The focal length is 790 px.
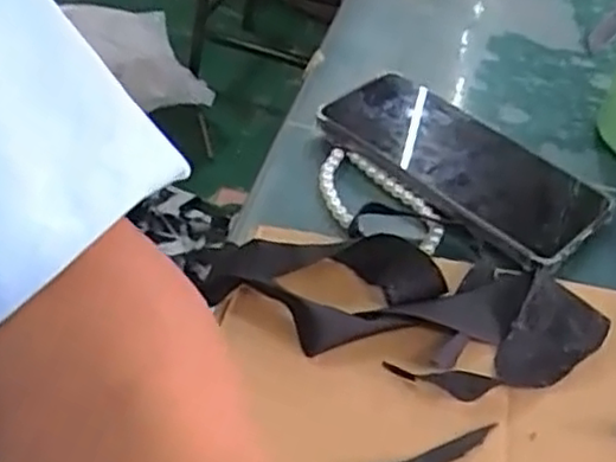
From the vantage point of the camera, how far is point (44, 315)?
0.22 meters

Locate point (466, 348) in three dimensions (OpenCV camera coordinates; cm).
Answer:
(6.9, 5.2, 34.7)

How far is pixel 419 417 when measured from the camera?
12.88 inches

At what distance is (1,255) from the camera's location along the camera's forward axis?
204 millimetres

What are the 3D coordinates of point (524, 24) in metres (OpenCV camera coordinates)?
(0.175, -0.167, 0.641)

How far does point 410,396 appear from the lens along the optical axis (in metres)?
0.34

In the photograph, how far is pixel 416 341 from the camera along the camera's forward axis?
0.36 meters

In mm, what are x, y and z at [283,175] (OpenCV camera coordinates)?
(-15, -33, 472)

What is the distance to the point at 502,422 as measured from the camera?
32.6cm

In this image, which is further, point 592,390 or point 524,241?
point 524,241

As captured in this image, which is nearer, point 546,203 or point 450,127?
point 546,203

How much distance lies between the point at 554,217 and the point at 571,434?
0.14 meters

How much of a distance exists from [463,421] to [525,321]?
60 mm

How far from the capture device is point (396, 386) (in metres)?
0.34

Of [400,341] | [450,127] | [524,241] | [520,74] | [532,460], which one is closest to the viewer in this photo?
[532,460]

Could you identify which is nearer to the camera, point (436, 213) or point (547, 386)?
point (547, 386)

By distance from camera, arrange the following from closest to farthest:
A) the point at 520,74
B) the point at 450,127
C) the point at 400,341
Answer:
the point at 400,341, the point at 450,127, the point at 520,74

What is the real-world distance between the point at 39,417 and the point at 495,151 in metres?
0.33

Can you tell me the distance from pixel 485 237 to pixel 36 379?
26.0 cm

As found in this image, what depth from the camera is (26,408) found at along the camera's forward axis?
0.727ft

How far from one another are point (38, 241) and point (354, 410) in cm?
16.5

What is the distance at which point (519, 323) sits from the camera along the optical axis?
36.0 cm

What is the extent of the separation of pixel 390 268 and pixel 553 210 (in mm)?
114
